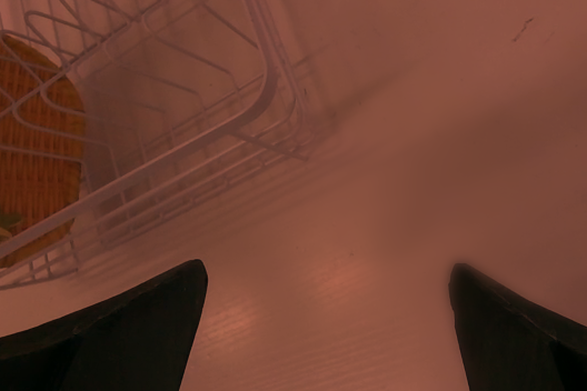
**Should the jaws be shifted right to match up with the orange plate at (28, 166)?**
No

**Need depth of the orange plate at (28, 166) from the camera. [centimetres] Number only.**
31.2

